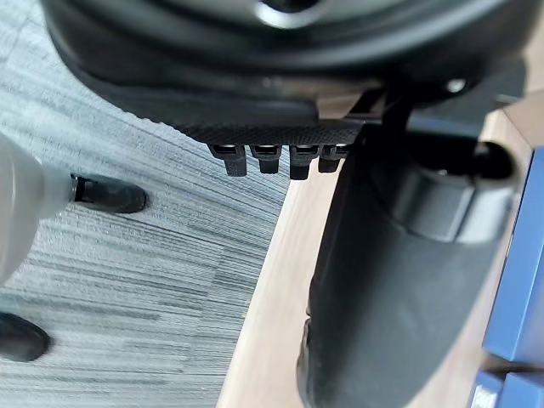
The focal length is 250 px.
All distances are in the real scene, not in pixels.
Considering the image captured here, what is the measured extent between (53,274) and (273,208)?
47.6cm

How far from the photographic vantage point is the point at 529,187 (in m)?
0.363

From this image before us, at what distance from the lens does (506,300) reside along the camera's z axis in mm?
350

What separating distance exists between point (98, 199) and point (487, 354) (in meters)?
0.679

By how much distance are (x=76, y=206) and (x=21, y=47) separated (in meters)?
0.284

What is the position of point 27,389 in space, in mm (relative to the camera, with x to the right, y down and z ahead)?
(-494, 335, 468)

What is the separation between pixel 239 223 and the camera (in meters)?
0.643

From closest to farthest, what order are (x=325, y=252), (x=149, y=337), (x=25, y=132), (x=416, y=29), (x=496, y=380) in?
1. (x=416, y=29)
2. (x=325, y=252)
3. (x=496, y=380)
4. (x=25, y=132)
5. (x=149, y=337)

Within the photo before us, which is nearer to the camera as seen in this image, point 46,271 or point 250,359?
point 46,271

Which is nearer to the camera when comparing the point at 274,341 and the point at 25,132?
the point at 25,132

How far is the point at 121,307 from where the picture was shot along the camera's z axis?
0.536m

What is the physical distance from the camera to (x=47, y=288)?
0.473m

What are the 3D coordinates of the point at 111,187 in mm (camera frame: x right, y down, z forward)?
(-328, -55, 484)

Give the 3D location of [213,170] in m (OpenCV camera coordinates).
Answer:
(-0.165, -0.108, 0.598)

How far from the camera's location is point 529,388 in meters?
0.293

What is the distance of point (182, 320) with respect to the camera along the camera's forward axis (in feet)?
1.964

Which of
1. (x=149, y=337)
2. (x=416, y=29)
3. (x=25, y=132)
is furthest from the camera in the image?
(x=149, y=337)

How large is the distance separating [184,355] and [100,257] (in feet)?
0.984

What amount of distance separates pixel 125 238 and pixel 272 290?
353mm

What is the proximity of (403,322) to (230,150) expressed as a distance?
9.4 cm

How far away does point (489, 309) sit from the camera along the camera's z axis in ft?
1.174

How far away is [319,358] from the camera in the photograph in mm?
62

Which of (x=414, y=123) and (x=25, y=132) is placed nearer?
(x=414, y=123)
